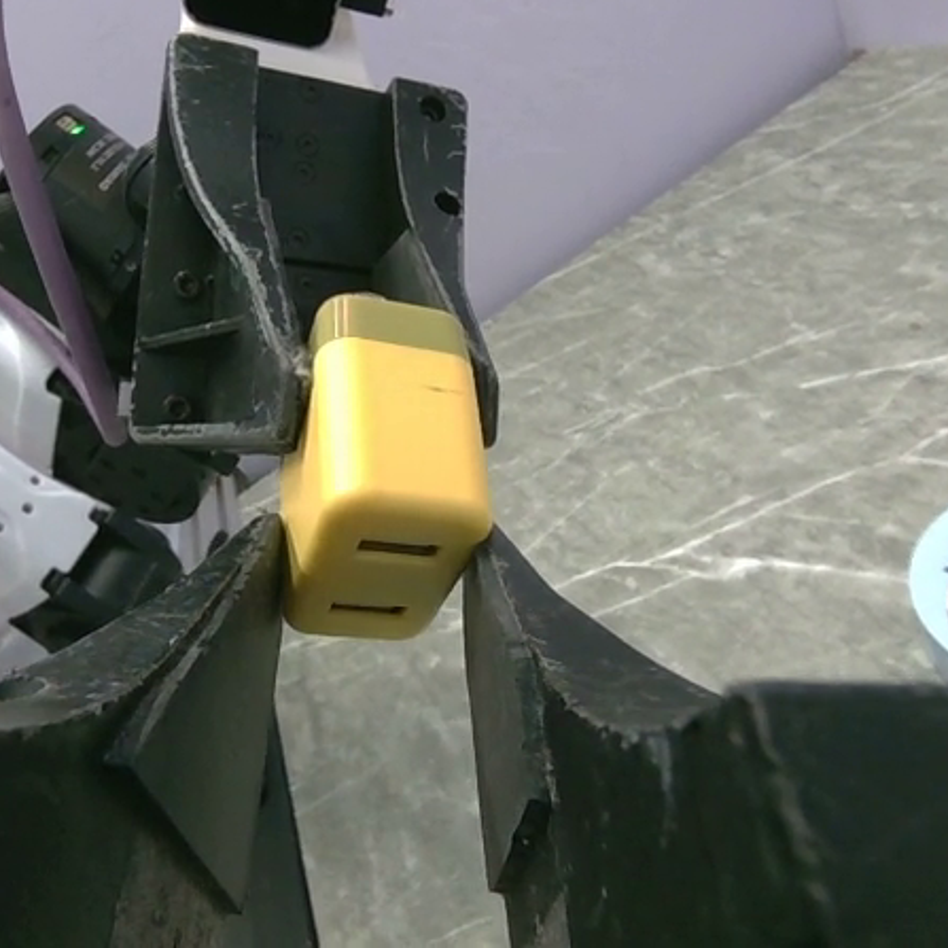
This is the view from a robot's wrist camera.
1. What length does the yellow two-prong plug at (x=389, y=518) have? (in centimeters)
approx. 5.7 centimeters
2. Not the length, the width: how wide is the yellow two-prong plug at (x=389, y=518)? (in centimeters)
approx. 3.4 centimeters
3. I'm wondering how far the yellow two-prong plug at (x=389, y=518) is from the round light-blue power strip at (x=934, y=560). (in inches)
approx. 11.6 inches
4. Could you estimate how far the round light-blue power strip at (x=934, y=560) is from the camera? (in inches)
approx. 12.7 inches
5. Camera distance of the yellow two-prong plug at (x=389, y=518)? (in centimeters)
approx. 12.2 centimeters
